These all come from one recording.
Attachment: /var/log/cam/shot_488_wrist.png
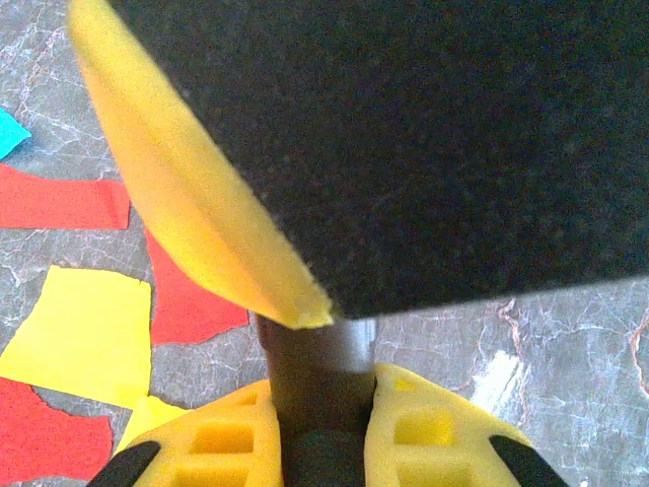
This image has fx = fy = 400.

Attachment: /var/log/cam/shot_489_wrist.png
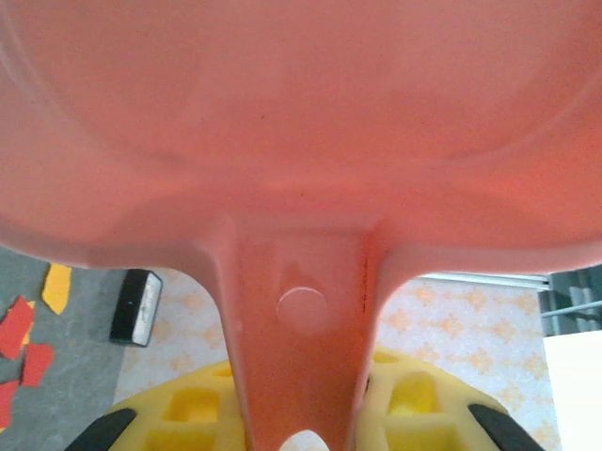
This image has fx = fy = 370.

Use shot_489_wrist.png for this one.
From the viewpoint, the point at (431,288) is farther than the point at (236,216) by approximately 73 centimetres.
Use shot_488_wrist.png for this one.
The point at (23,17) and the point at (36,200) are 11 centimetres apart.
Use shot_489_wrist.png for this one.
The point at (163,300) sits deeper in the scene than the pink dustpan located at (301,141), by 78 centimetres.
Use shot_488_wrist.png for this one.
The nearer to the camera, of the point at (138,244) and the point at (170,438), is the point at (170,438).
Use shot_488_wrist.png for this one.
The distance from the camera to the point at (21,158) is 19 centimetres.
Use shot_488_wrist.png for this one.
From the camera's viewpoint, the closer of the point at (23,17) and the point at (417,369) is the point at (417,369).
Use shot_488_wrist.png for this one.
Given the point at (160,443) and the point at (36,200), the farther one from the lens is the point at (36,200).
